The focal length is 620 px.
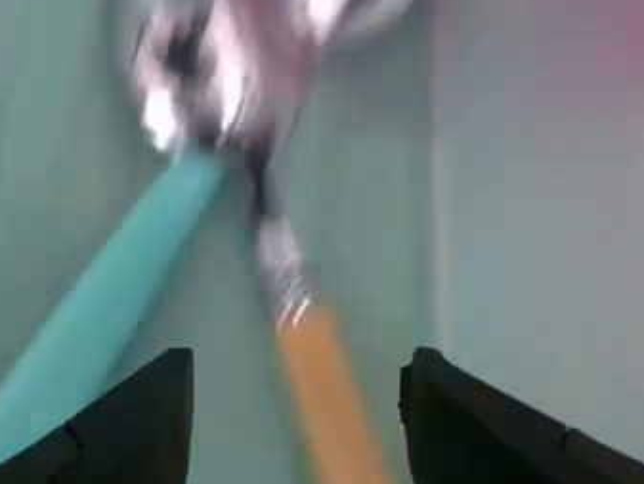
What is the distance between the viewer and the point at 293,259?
146 mm

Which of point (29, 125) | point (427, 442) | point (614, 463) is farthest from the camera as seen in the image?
point (29, 125)

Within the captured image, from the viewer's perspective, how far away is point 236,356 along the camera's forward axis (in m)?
0.142

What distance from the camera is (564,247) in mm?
167

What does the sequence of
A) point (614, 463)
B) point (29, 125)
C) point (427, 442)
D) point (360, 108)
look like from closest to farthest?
point (614, 463)
point (427, 442)
point (29, 125)
point (360, 108)

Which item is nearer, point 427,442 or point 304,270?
point 427,442

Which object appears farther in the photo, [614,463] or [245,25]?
[245,25]

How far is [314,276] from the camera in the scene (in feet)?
0.486

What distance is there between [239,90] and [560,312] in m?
0.098

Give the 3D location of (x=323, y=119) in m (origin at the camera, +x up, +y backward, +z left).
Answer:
(0.029, -0.150, 0.000)

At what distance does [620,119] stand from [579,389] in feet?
0.231

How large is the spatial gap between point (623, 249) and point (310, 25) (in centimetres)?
9.9

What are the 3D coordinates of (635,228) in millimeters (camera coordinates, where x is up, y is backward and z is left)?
(3, -173, -80)

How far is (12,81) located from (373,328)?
0.101 meters

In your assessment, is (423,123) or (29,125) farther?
(423,123)

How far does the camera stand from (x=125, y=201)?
0.448ft

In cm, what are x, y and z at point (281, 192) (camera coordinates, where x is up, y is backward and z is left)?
(1.2, -14.7, 1.0)

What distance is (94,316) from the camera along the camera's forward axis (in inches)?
5.01

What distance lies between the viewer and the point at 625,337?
0.171 meters

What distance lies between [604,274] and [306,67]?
0.093m

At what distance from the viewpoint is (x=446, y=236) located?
15.7 cm

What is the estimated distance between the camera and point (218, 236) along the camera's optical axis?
0.142 metres
